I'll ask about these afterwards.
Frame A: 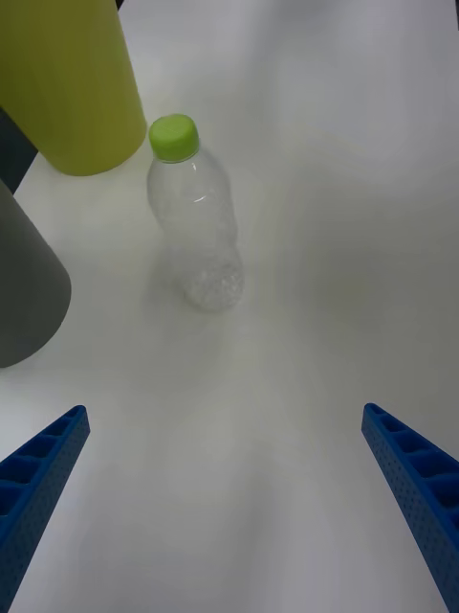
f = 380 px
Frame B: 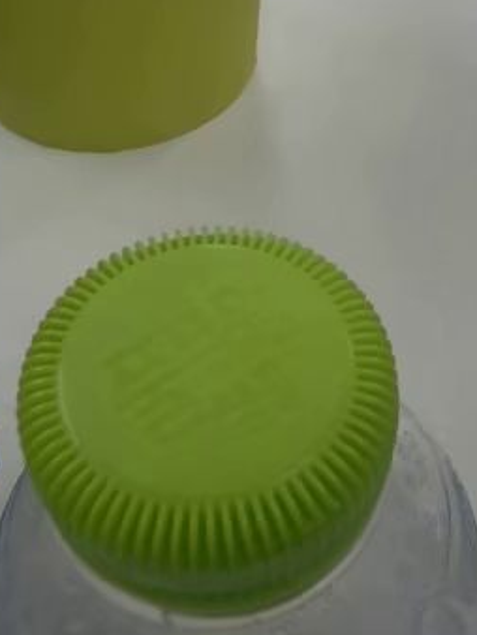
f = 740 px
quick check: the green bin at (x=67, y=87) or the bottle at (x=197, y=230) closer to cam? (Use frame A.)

bottle

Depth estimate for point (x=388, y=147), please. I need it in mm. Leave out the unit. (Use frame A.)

488

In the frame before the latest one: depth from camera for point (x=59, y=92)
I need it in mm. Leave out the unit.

414

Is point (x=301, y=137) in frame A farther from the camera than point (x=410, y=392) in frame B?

Yes.

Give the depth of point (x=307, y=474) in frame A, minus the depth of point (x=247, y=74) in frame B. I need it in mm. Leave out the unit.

-65

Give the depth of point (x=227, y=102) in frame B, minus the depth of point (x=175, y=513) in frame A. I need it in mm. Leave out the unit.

60

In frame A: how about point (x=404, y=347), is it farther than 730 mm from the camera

No.

